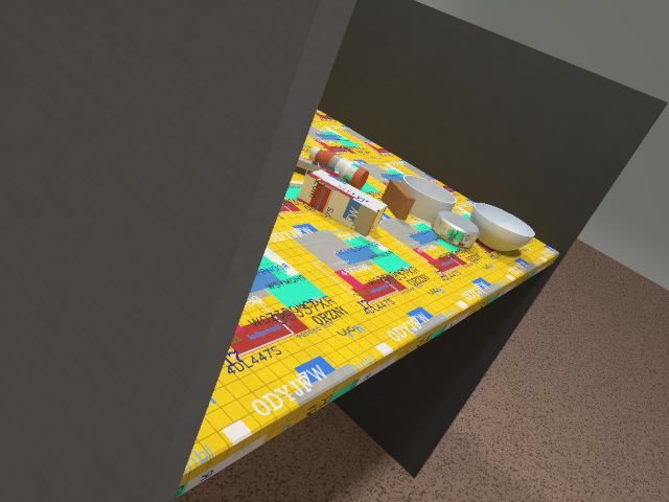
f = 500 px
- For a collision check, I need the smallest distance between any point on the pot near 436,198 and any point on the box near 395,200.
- 0.6 inches
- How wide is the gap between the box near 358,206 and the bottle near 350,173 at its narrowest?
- 4.5 inches
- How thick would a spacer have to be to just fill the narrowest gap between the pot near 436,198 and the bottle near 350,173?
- 2.7 inches
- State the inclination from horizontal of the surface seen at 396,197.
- 89 deg
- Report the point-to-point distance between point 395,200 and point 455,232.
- 4.9 inches
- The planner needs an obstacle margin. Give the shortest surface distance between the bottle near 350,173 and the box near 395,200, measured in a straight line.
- 1.7 inches
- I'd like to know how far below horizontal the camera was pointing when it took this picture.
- 25 deg
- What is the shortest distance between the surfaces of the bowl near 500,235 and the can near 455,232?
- 0.3 inches
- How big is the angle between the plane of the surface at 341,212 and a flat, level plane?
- 90 deg
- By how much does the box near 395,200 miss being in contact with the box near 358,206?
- 3.8 inches
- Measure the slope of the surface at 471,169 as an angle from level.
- 90 deg
